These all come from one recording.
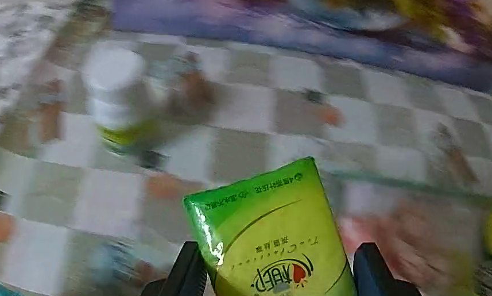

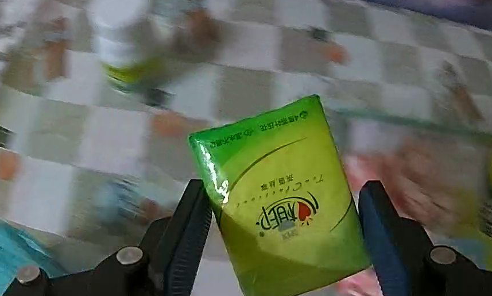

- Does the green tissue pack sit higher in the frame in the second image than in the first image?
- yes
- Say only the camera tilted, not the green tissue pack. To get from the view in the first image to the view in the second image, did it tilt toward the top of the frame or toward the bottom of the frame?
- toward the bottom of the frame
